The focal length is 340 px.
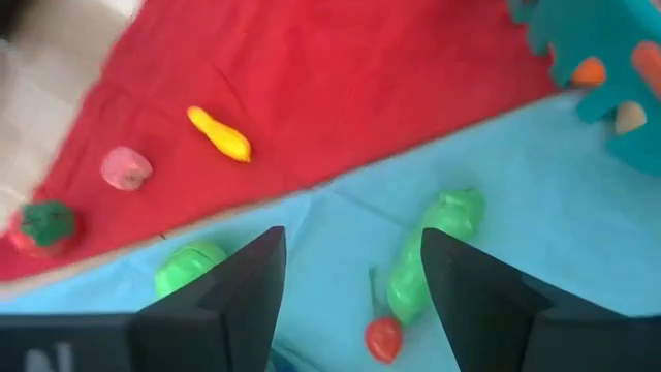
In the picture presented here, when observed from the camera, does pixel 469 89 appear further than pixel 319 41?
No

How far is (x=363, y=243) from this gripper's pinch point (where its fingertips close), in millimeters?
121

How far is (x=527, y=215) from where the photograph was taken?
0.205 m

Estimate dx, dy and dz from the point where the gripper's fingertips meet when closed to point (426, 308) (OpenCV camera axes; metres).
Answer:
(0.050, 0.060, 0.102)

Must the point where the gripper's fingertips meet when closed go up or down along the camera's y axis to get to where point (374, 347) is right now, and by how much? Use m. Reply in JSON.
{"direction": "down", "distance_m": 0.078}

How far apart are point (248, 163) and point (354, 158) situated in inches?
3.20

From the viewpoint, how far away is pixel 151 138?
0.912 ft

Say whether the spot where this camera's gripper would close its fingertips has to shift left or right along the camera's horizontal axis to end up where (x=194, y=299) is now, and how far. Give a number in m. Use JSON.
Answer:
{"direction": "left", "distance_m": 0.035}

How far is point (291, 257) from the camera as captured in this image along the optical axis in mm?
238

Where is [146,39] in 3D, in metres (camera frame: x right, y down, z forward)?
(-0.163, -0.128, 0.294)

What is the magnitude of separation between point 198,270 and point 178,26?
8.30 inches

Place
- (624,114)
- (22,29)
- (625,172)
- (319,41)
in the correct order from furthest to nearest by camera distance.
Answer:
1. (22,29)
2. (319,41)
3. (625,172)
4. (624,114)

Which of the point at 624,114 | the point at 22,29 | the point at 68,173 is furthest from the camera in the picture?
the point at 22,29

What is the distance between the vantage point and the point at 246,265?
73 millimetres

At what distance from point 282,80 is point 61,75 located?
0.759 ft

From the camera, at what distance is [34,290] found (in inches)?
11.25

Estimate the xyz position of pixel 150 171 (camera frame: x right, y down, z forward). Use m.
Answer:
(-0.146, -0.011, 0.272)

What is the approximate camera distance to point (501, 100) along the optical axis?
8.58 inches

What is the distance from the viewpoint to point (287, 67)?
26.0 cm

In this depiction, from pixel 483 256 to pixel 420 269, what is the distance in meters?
0.119

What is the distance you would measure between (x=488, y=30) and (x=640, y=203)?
0.461ft

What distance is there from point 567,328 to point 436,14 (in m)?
0.236

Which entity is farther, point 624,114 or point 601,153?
point 601,153

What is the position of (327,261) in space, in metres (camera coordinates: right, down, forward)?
(-0.002, 0.053, 0.232)

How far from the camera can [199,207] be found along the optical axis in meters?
0.259

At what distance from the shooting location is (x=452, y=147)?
22.1cm

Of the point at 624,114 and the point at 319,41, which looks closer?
the point at 624,114
